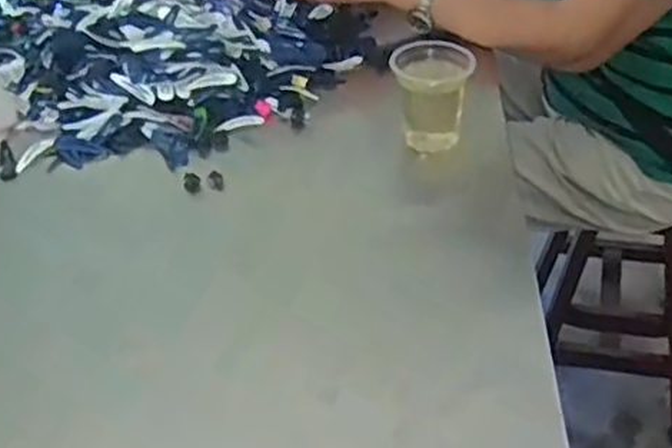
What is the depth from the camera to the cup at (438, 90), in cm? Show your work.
Edge pixels: (432, 39), (432, 154)
Physical size parallel to the image plane ~ 9.9 cm
Size in the image = 154 - 39 = 115 px
Focal length ~ 810 px
Distance = focal length * physical size / size in the image = 810 * 9.9 / 115 = 69.7 cm
